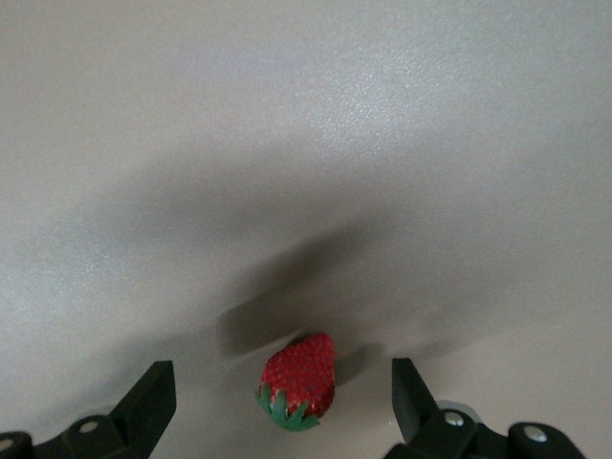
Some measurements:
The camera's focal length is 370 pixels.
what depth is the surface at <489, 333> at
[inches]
6.5
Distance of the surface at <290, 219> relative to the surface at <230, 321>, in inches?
2.1
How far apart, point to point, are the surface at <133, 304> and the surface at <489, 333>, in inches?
6.3
